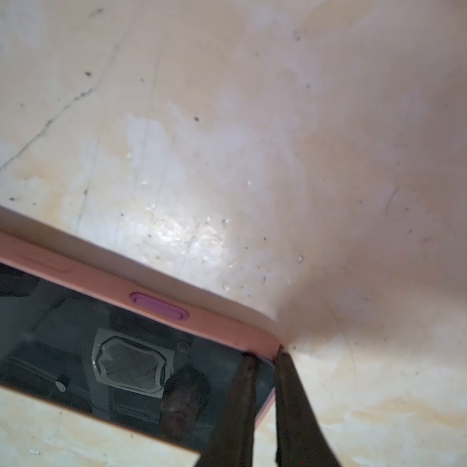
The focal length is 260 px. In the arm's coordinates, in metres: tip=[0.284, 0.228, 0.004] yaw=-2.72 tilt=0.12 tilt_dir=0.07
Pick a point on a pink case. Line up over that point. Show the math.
Pink case: at (7, 242)
Going straight down, the gripper lands at: (264, 353)
Gap right in the image ~ -0.088 m
Gap up in the image ~ 0.044 m
Image right, in the arm's axes = (cos(yaw), sin(yaw)) = (cos(-2.72), sin(-2.72)) = (-0.912, -0.409)
Image up, in the arm's axes = (-sin(yaw), cos(yaw)) = (0.409, -0.912)
Move = gap right * image right + gap up * image up = -0.088 * (-0.912, -0.409) + 0.044 * (0.409, -0.912) = (0.098, -0.004) m
New position = tip + move = (0.284, 0.228) + (0.098, -0.004) = (0.382, 0.224) m
Distance to move = sqrt(0.098**2 + (-0.004)**2) = 0.098 m
Lined up to begin with (within 0.02 m)? 0.098 >= 0.02, so no
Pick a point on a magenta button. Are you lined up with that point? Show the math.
Magenta button: at (159, 306)
Going straight down, the gripper lands at: (264, 353)
Gap right in the image ~ -0.037 m
Gap up in the image ~ 0.023 m
Image right, in the arm's axes = (cos(yaw), sin(yaw)) = (cos(-2.72), sin(-2.72)) = (-0.912, -0.409)
Image up, in the arm's axes = (-sin(yaw), cos(yaw)) = (0.409, -0.912)
Move = gap right * image right + gap up * image up = -0.037 * (-0.912, -0.409) + 0.023 * (0.409, -0.912) = (0.043, -0.006) m
New position = tip + move = (0.284, 0.228) + (0.043, -0.006) = (0.327, 0.222) m
Distance to move = sqrt(0.043**2 + (-0.006)**2) = 0.043 m
Lined up (within 0.02 m)? 0.043 >= 0.02, so no
